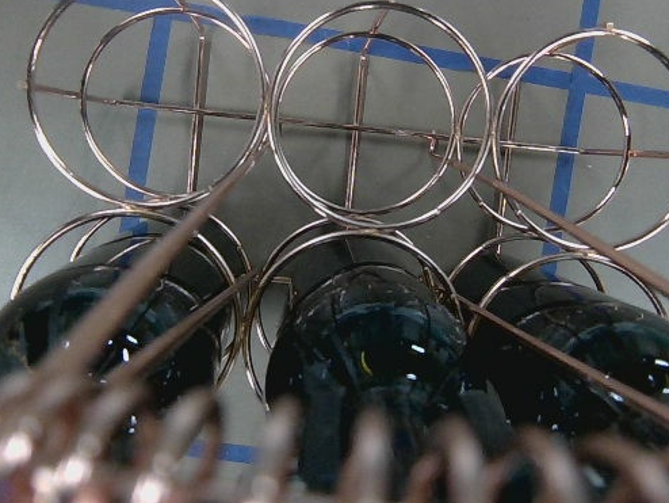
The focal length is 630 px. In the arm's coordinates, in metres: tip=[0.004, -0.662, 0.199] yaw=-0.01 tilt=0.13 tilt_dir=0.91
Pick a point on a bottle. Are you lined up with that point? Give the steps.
Bottle: at (626, 340)
Spot straight below the gripper: (401, 429)
Error right in the picture ≈ 0.084 m
Error up in the picture ≈ 0.010 m
Picture right, in the arm's axes = (cos(yaw), sin(yaw)) = (cos(-0.01), sin(-0.01)) = (1.000, -0.010)
Picture up, in the arm's axes = (-sin(yaw), cos(yaw)) = (0.010, 1.000)
Move = error right × picture right + error up × picture up = 0.084 × (1.000, -0.010) + 0.010 × (0.010, 1.000) = (0.084, 0.009) m
New position = tip + move = (0.004, -0.662) + (0.084, 0.009) = (0.088, -0.653) m
Distance to move = √(0.084² + 0.009²) = 0.084 m
Lined up (within 0.02 m)? 0.084 ≥ 0.02, so no
